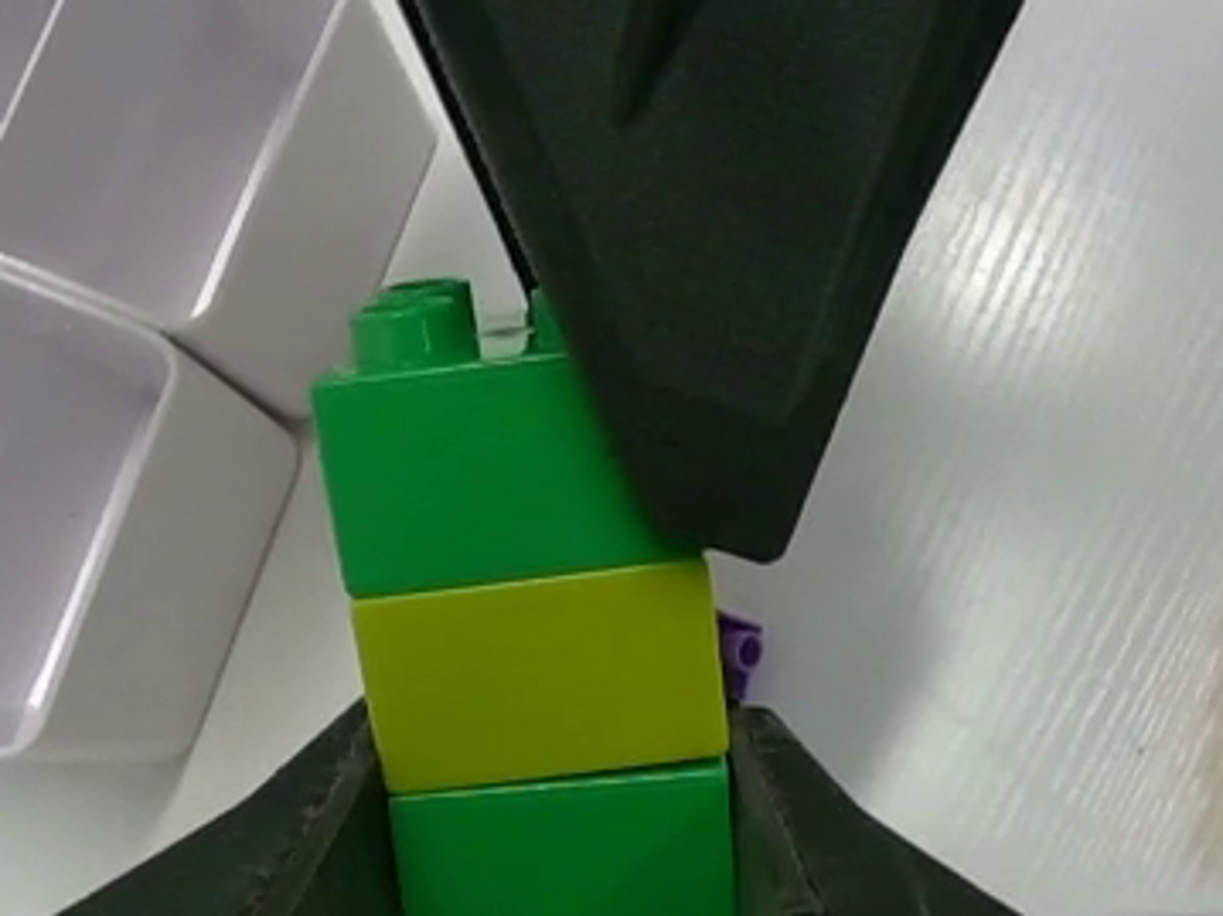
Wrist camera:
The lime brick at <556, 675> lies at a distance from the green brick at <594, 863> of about 19mm.
